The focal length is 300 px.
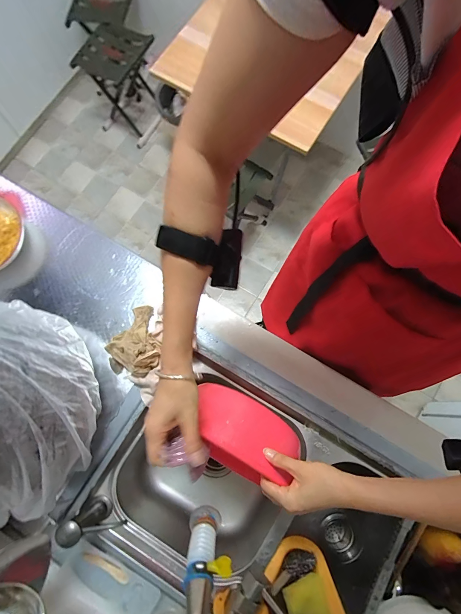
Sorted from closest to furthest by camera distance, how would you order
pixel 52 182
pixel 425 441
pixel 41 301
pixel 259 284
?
pixel 425 441 < pixel 41 301 < pixel 259 284 < pixel 52 182

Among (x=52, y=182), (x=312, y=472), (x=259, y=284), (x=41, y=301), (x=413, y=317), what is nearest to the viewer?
(x=312, y=472)

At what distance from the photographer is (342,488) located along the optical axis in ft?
1.024

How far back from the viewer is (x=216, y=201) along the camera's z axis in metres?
0.322

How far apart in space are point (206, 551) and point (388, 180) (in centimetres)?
40.3

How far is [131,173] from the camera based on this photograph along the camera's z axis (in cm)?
191.2

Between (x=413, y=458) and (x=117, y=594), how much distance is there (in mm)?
601

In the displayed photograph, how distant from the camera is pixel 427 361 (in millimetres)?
427

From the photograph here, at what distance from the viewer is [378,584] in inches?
18.07

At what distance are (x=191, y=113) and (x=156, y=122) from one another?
6.407 ft

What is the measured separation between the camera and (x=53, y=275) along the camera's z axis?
69.5 cm

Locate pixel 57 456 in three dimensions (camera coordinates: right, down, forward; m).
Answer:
(-0.256, 0.227, 0.414)

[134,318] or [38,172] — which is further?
[38,172]

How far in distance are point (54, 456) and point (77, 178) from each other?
185.1cm

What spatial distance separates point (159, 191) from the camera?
6.068ft

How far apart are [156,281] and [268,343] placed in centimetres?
28.2

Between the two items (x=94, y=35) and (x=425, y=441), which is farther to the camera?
(x=94, y=35)

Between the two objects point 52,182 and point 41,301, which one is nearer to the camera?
point 41,301

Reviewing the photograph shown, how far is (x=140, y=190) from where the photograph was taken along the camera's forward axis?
1.873 m

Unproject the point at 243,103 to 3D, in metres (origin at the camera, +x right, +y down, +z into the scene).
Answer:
(0.011, -0.157, 0.268)

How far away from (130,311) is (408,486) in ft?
1.886

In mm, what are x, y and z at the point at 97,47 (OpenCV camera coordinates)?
(-630, -1207, 1676)

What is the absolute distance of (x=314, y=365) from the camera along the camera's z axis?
617 mm
